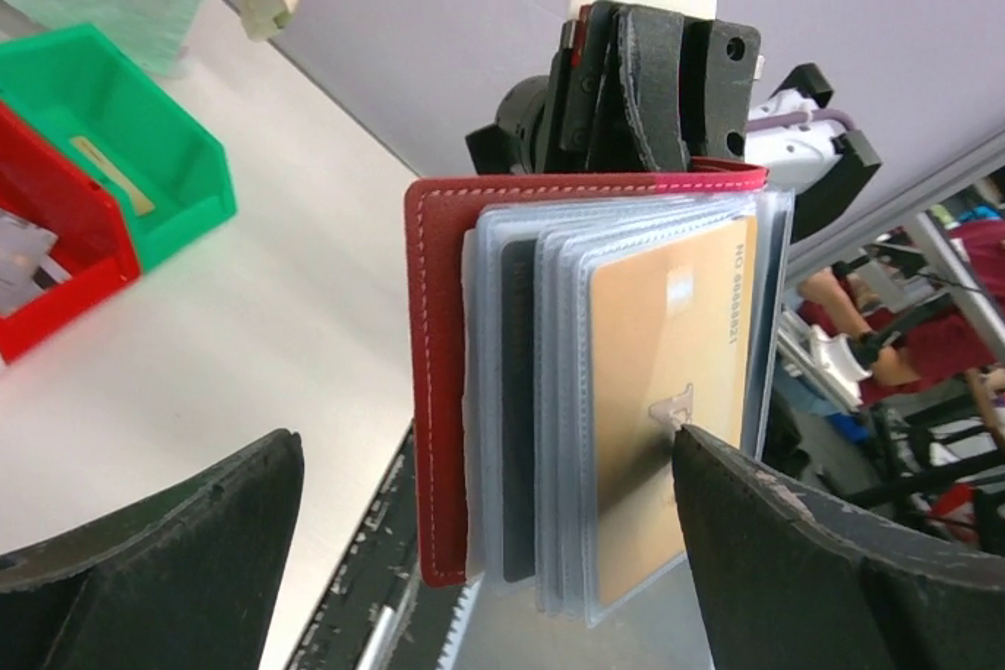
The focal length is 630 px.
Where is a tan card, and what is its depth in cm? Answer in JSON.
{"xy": [670, 293], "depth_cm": 14.1}
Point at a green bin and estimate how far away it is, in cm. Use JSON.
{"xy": [62, 76], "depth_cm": 51.4}
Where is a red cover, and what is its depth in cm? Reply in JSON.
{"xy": [445, 204], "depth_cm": 13.6}
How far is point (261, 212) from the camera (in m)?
0.64
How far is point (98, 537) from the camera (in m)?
0.08
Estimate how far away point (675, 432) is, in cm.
15.1
